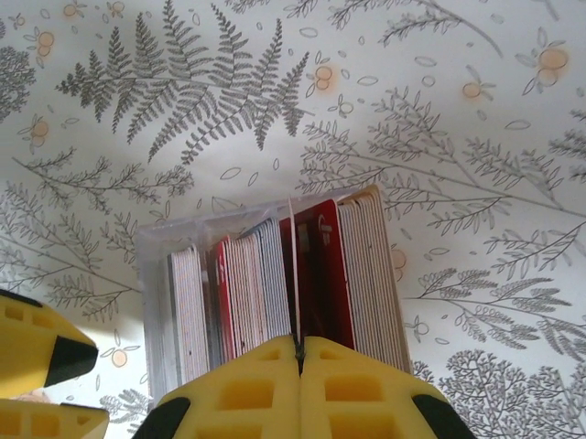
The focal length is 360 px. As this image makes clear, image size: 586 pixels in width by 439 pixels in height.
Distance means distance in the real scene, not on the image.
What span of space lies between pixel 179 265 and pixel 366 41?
15.6cm

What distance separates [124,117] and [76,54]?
0.186 ft

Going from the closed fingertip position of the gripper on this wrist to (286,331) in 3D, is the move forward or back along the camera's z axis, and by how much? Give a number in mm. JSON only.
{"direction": "forward", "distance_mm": 27}

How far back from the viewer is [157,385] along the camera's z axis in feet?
0.639

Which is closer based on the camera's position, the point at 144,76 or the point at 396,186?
the point at 396,186

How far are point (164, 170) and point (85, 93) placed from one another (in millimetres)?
75

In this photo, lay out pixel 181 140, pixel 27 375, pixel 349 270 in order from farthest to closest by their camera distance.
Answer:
1. pixel 181 140
2. pixel 27 375
3. pixel 349 270

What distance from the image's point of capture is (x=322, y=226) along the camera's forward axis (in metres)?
0.117

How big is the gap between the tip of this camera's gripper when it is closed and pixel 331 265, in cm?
3.0

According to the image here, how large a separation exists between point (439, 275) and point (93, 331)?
194 millimetres

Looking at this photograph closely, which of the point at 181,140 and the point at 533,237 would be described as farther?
the point at 181,140

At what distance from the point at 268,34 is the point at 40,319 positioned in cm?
19.3

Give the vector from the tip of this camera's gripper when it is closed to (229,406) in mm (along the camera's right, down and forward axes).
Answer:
(-14, 1, -23)

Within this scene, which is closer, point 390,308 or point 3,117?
point 390,308

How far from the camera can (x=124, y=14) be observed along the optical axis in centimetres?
22.2

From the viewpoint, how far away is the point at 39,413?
0.411 feet

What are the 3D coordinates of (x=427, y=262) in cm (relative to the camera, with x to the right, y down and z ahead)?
(6.7, 2.2, 18.1)

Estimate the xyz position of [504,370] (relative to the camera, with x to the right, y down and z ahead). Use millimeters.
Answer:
(101, 73, 171)

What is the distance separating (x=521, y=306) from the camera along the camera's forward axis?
173 mm

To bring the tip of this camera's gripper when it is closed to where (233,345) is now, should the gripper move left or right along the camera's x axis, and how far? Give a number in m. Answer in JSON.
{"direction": "left", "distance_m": 0.022}

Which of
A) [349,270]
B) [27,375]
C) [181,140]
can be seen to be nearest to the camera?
[349,270]

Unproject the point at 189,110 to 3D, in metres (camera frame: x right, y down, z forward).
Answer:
(-0.062, -0.064, 0.209)

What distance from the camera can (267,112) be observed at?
202mm

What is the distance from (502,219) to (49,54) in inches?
11.29

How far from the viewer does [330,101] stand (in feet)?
0.647

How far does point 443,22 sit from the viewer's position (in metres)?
0.193

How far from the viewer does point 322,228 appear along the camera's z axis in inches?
4.62
